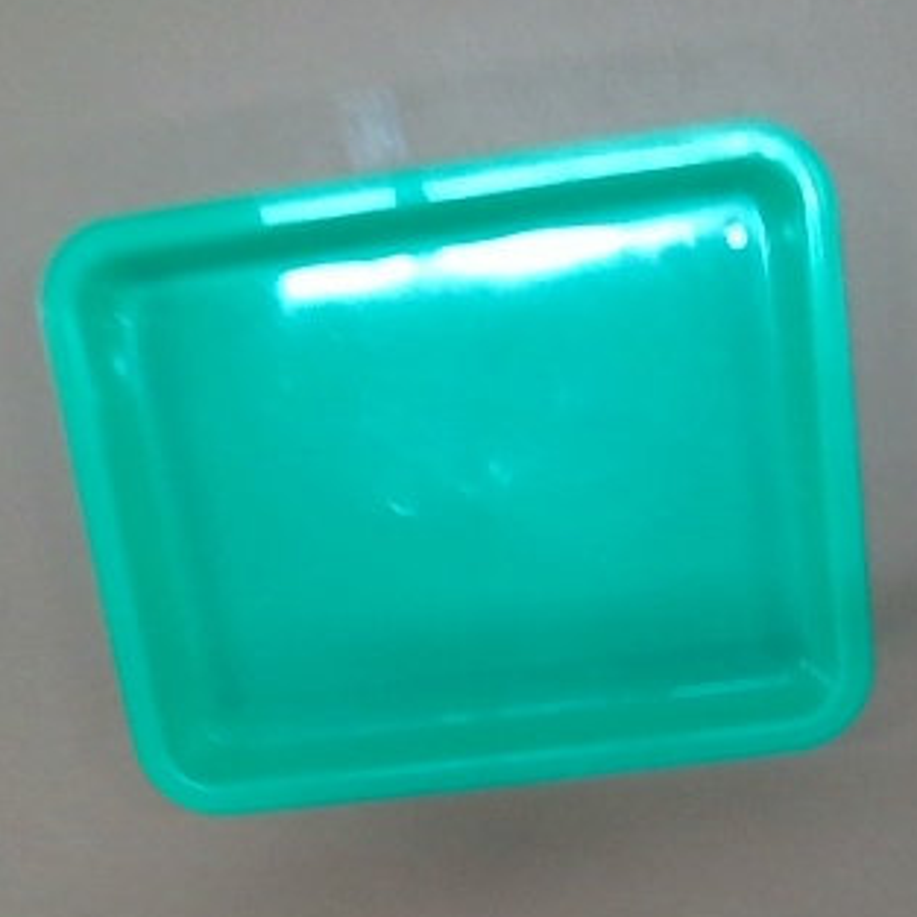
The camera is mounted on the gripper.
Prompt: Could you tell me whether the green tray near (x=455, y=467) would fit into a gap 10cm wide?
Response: no

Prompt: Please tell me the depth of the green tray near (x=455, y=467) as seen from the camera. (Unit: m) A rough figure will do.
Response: around 0.51m

